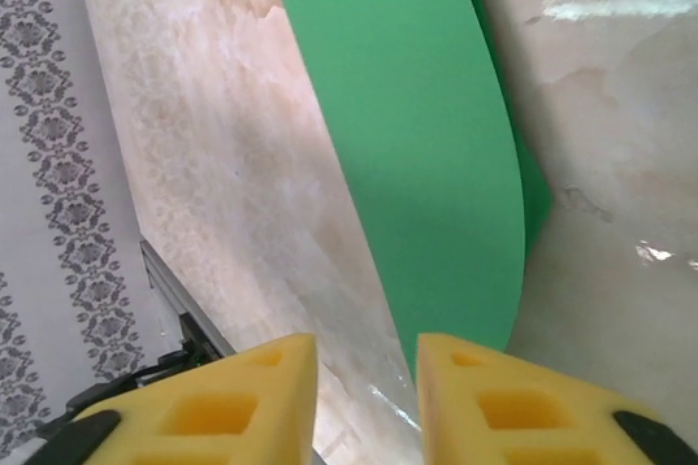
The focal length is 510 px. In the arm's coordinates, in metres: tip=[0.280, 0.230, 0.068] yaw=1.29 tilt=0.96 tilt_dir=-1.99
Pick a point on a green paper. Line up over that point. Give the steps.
Green paper: pixel (378, 1)
Where the gripper would land: (561, 262)
Gap right in the image ~ -0.069 m
Gap up in the image ~ 0.059 m
Image right, in the arm's axes = (cos(yaw), sin(yaw)) = (cos(1.29), sin(1.29)) = (0.277, 0.961)
Image up, in the arm's axes = (-sin(yaw), cos(yaw)) = (-0.961, 0.277)
Move = gap right * image right + gap up * image up = -0.069 * (0.277, 0.961) + 0.059 * (-0.961, 0.277) = (-0.076, -0.050) m
Goal = tip + move = (0.280, 0.230) + (-0.076, -0.050) = (0.204, 0.180) m
Length of the move = sqrt((-0.076)**2 + (-0.050)**2) = 0.091 m
Lined up before moving (within 0.02 m)? 0.091 >= 0.02, so no
